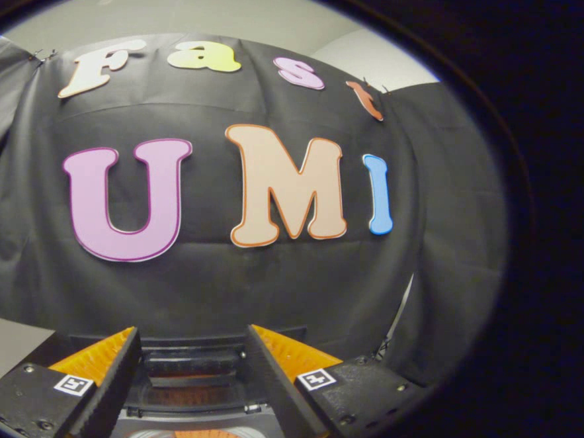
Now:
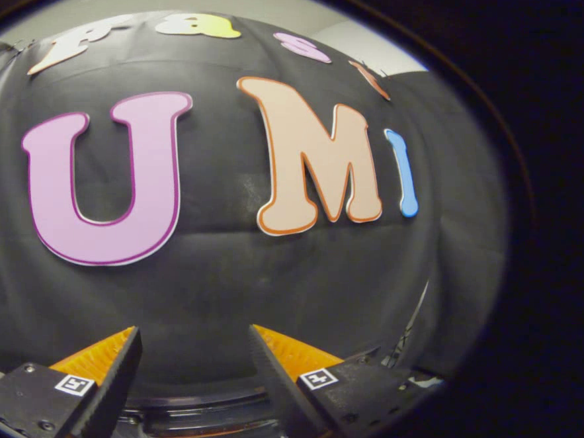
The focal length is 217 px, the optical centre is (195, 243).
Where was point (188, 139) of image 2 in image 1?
[188, 176]
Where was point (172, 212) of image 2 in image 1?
[174, 228]
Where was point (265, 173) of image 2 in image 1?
[240, 203]
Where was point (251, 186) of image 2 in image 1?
[231, 211]
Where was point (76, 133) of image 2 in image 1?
[108, 165]
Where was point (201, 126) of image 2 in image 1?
[198, 165]
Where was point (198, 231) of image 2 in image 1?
[192, 241]
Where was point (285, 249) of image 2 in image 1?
[255, 257]
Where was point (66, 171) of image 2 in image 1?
[100, 194]
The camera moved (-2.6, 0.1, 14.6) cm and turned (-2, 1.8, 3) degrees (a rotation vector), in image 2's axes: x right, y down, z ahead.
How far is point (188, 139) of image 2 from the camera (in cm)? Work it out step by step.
Match in image 1: (188, 176)
Lens distortion: too large to triangulate
Depth by eye ≈ 28.0 cm
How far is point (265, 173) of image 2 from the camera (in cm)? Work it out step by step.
Match in image 1: (240, 203)
Lens distortion: too large to triangulate
Depth by eye ≈ 29.3 cm
